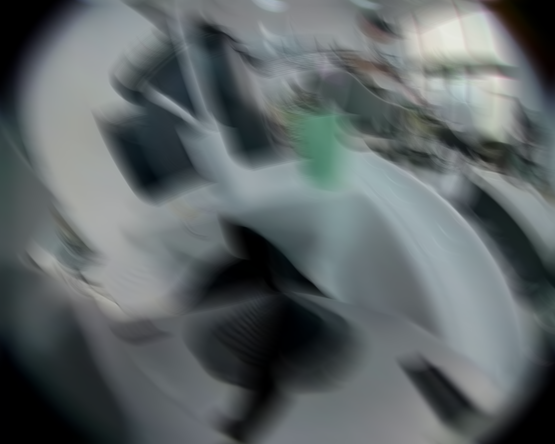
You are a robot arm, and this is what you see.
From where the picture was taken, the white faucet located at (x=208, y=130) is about 5.1 in away.
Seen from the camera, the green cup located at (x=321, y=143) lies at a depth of 5.1 in.
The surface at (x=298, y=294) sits 3.7 in from the camera.
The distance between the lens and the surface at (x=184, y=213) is 8.6 in.
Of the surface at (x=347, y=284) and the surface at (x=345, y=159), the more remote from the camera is the surface at (x=345, y=159).
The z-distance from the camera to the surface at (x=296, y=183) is 7.5 in.
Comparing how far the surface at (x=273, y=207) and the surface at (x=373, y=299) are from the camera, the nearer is the surface at (x=373, y=299).
